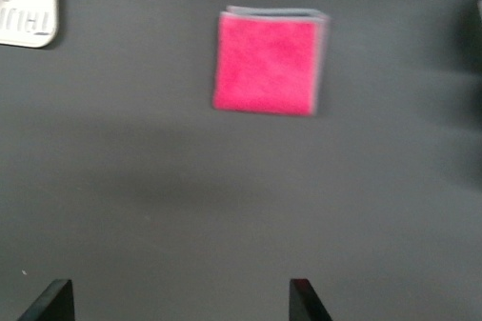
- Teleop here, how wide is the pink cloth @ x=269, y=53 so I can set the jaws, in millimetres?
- About 120 mm
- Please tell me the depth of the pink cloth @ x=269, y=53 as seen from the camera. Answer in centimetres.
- About 43.7 cm
